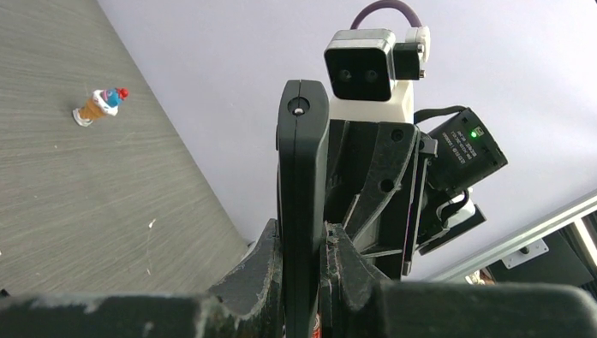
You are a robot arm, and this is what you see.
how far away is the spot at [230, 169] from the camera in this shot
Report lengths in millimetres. 867 millimetres
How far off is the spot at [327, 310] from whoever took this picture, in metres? 0.086 metres
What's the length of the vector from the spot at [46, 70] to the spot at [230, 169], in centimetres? 40.9 centimetres
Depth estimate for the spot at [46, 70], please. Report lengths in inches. 21.1 inches
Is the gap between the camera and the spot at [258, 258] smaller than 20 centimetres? yes
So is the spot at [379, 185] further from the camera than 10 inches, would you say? no
